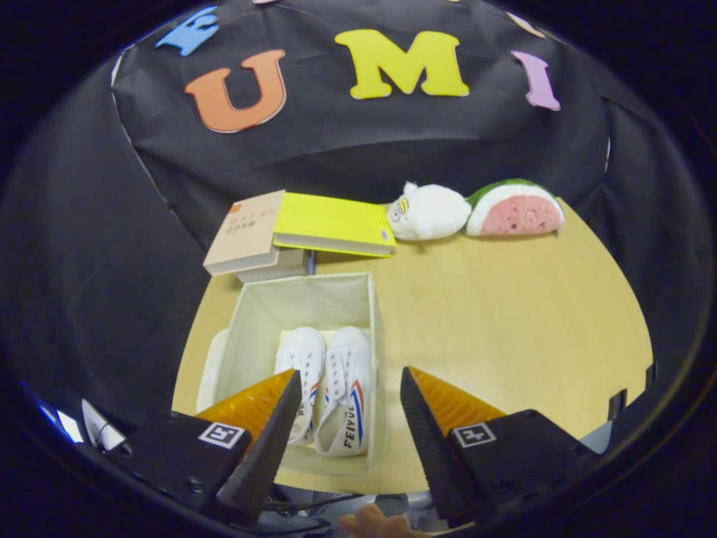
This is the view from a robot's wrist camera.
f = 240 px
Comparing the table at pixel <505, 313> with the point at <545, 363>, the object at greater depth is the table at pixel <505, 313>.
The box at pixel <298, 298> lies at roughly 35.1 cm from the camera.
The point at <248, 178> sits 65.8 cm from the camera.
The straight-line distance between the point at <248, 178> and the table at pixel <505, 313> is 79.9 cm.
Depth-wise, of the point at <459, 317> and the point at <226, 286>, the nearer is the point at <459, 317>.
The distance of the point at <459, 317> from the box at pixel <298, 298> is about 27.9 cm.
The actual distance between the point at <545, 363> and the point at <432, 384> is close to 33.9 cm.
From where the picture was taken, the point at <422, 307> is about 43.4 cm away.
